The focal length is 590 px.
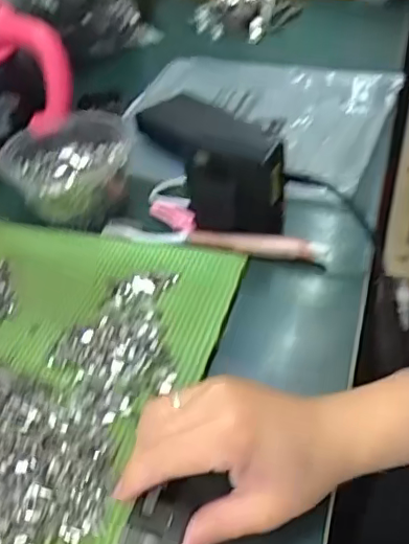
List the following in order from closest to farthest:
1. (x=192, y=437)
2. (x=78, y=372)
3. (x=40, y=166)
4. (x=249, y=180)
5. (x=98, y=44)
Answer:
(x=192, y=437)
(x=78, y=372)
(x=249, y=180)
(x=40, y=166)
(x=98, y=44)

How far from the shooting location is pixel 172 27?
0.88 meters

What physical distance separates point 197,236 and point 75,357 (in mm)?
148

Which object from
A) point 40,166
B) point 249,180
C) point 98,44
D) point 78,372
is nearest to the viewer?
point 78,372

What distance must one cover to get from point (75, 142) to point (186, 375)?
287 mm

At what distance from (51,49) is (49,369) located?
32.9 centimetres

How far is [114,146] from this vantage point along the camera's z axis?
0.57 metres

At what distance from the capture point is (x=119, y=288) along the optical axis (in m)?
0.45

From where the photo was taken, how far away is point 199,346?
1.302ft

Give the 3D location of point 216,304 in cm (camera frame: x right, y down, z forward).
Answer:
(0.8, 2.4, 42.5)

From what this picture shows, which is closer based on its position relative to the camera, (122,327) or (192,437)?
(192,437)

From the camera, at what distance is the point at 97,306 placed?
44.4 centimetres

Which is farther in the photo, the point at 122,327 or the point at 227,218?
the point at 227,218

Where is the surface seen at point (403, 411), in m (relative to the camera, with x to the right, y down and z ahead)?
(0.103, 0.073, 0.304)

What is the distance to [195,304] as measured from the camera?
0.43 m

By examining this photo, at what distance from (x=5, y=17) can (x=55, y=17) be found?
0.18 metres

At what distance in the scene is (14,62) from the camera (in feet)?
1.93

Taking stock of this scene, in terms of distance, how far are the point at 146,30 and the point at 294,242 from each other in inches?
20.37

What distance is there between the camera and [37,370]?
396 mm

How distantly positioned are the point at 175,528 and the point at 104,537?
0.129 ft

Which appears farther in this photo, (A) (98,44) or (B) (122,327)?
(A) (98,44)

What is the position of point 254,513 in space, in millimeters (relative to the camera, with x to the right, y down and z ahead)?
(25, 120, 285)

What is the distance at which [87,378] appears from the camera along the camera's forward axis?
1.262ft
